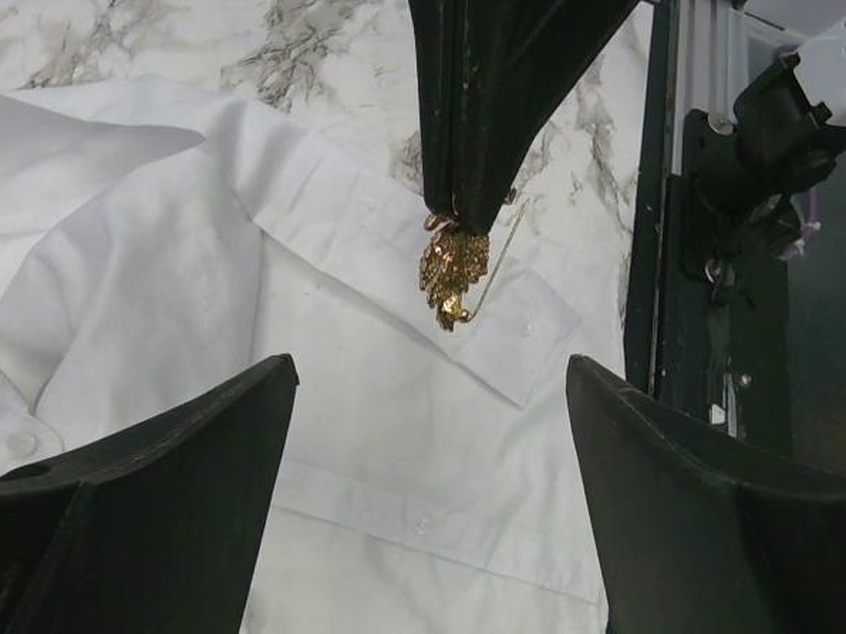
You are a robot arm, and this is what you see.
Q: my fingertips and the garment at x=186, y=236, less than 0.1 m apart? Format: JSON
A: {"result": false}
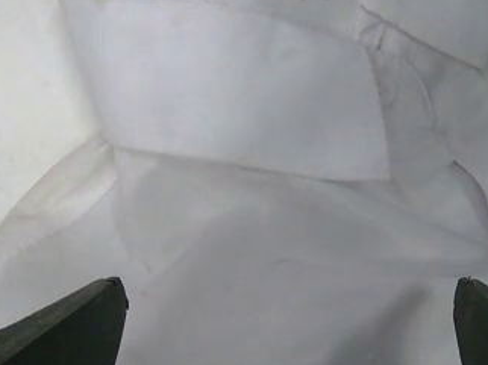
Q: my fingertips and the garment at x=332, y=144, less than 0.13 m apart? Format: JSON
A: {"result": true}
